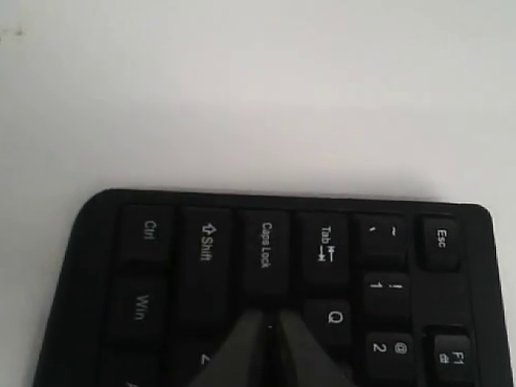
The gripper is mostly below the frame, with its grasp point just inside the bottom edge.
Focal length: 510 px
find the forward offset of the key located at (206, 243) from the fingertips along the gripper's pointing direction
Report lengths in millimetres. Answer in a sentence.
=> Along the gripper's pointing direction, the key located at (206, 243) lies ahead of the fingertips by 52mm.
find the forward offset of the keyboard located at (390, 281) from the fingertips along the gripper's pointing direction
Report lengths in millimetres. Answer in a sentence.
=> Along the gripper's pointing direction, the keyboard located at (390, 281) lies ahead of the fingertips by 46mm.
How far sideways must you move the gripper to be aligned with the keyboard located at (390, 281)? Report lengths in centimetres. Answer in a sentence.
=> The arm's lateral step to align the jaws with the keyboard located at (390, 281) is 3.9cm to the right.
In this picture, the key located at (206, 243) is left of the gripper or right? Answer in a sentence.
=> Relative to the gripper, the key located at (206, 243) is on the left.
